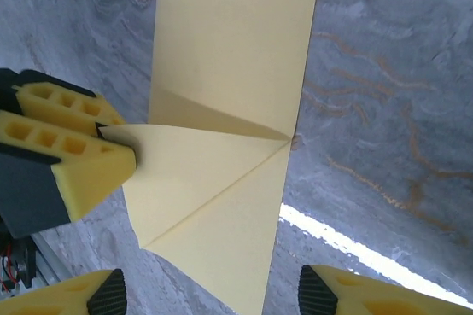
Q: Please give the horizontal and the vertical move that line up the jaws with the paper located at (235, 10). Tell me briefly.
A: Roughly 1.1 centimetres to the right and 6.8 centimetres up.
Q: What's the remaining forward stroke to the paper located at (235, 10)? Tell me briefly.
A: Still 9.1 centimetres.
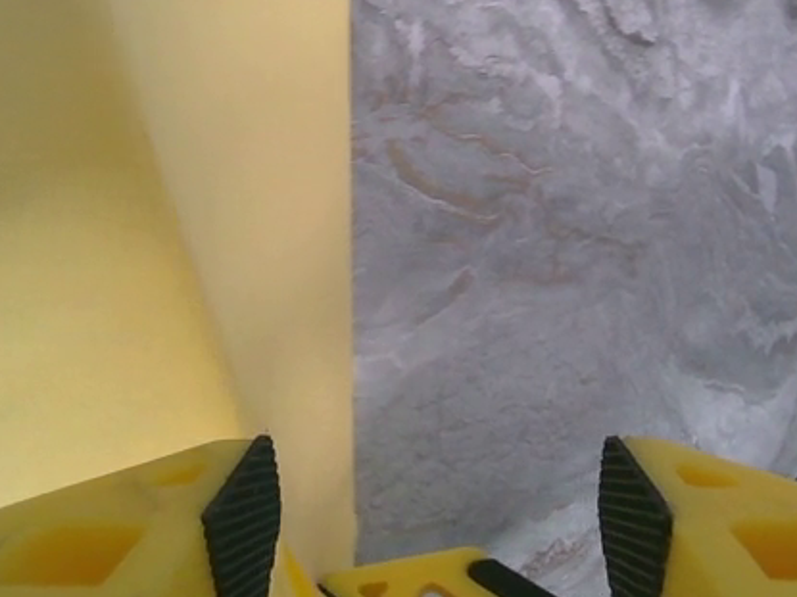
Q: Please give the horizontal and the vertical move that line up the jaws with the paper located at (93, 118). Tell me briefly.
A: Roughly 6.2 centimetres to the left and 2.6 centimetres up.
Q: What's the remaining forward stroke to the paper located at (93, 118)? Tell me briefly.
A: Still 5.9 centimetres.
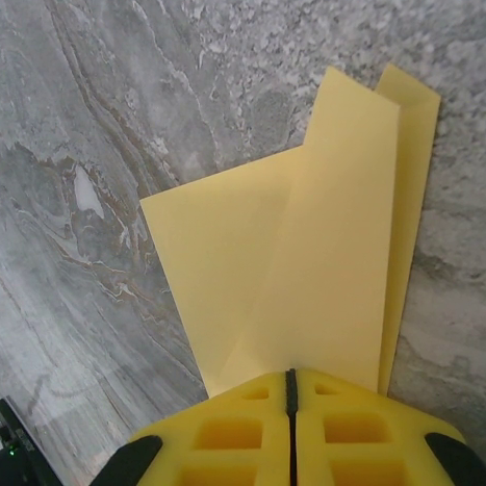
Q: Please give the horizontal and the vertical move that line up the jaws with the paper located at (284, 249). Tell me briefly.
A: Roughly 0.2 centimetres to the left and 3.4 centimetres up.
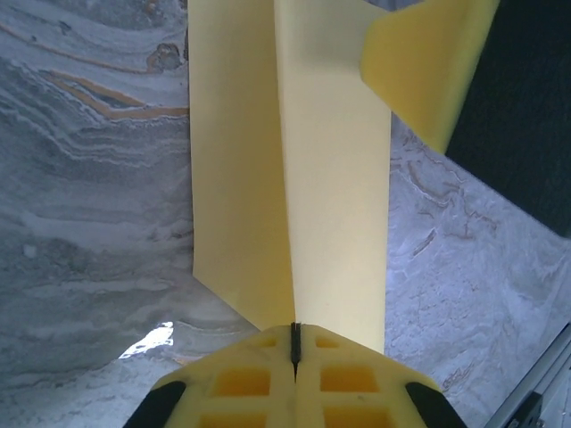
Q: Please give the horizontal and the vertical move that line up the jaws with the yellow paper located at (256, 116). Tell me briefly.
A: Roughly 1.1 centimetres to the left and 5.5 centimetres up.
